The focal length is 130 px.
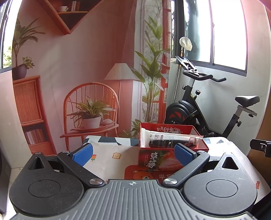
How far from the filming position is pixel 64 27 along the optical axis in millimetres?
553

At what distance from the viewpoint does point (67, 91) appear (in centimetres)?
72.3

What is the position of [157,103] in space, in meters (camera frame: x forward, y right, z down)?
(1.145, 0.220, -0.096)

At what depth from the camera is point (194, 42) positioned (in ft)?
4.721

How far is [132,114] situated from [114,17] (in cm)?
77.9

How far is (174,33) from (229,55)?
89.4 centimetres

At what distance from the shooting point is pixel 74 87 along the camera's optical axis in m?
0.738

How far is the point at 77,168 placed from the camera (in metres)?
0.072

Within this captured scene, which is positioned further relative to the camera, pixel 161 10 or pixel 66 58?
pixel 161 10

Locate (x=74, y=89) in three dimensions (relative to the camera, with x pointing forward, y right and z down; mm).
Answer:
(745, -373, -160)

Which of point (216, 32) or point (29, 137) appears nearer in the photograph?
point (29, 137)

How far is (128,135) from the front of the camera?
110.2 cm

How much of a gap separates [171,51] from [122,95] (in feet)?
4.096

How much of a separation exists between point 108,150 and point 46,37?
0.771m

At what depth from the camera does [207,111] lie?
133.7 centimetres

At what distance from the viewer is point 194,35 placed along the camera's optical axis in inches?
55.28

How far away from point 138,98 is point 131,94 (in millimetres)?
79

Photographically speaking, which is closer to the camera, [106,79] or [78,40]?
[78,40]

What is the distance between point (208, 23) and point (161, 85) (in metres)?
1.224

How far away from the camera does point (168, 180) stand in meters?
0.062

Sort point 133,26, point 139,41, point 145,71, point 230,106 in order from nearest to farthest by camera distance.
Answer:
point 133,26, point 139,41, point 145,71, point 230,106

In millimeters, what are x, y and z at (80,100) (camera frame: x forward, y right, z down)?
(788, -353, -91)

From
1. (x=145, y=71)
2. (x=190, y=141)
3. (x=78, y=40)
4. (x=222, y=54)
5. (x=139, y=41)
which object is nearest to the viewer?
(x=190, y=141)
